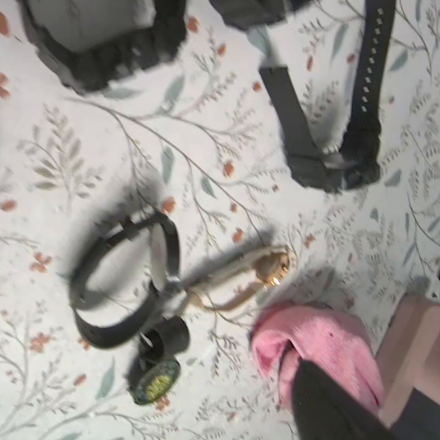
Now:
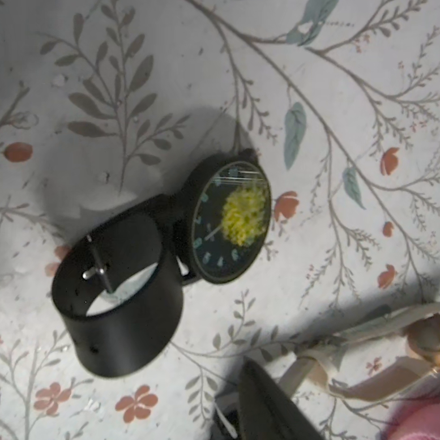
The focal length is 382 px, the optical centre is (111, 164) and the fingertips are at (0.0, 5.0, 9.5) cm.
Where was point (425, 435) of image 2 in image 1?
[272, 331]
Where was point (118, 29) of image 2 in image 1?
[58, 128]
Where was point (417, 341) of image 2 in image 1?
[260, 271]
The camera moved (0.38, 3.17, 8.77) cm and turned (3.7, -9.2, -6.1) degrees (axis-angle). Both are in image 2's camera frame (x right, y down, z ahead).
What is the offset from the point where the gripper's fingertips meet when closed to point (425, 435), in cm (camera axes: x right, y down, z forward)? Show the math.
In image 1: (272, 331)
Lens distortion: small
With the camera's turn undone = (272, 331) rotated by (-3.7, 9.2, 6.1) degrees = (334, 399)
Shift in x = 334 - 425 = -91 px
Pixels from centre = 334 - 111 = 223 px
Depth = (focal length · move right - pixels from centre · move ahead) / shift = (382 · 0.38 - 223 · 8.77) / (-91) = (145.16 - 1955.71) / (-91) = -1810.55 / (-91) = 19.9 cm
Right of the camera ≈ 16.4 cm
Down from the camera ≈ 13.3 cm
Offset = (right, down, depth) - fingertips = (16.4, 13.3, 19.9) - (0.0, 5.0, 9.5) = (16.4, 8.3, 10.4) cm
Between the fingers? no
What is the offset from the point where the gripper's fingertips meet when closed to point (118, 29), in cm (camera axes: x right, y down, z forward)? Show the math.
In image 1: (58, 128)
Lens distortion: small
With the camera's turn undone = (58, 128) rotated by (-3.7, 9.2, 6.1) degrees = (122, 151)
Shift in y = 151 - 29 = 122 px
Pixels from centre = 151 - 164 = -13 px
Depth = (focal length · move down - pixels from centre · move ahead) / shift = (382 · 3.17 - (-13) · 8.77) / 122 = (1210.94 - (-114.01)) / 122 = 1324.95 / 122 = 10.9 cm
Right of the camera ≈ 0.2 cm
Down from the camera ≈ -3.6 cm
Offset = (right, down, depth) - fingertips = (0.2, -3.6, 10.9) - (0.0, 5.0, 9.5) = (0.2, -8.6, 1.4) cm
Between the fingers? no
